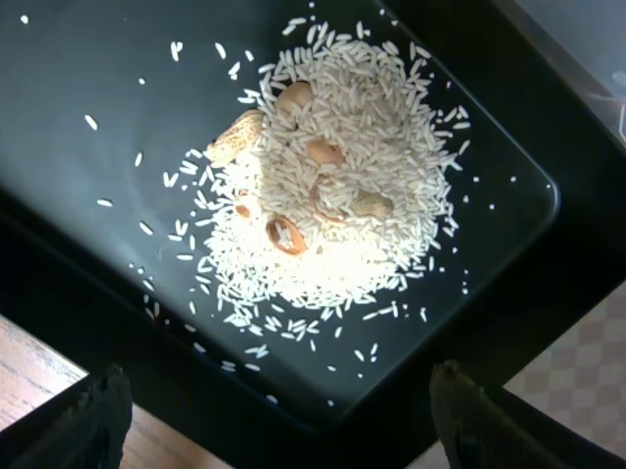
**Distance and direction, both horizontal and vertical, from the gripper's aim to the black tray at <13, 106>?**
left 10.7 cm / up 4.4 cm

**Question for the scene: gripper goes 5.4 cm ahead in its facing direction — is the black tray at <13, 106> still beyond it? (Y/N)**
Y

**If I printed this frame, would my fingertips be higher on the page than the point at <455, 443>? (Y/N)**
Y

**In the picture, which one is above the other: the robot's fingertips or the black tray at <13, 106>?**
the black tray at <13, 106>

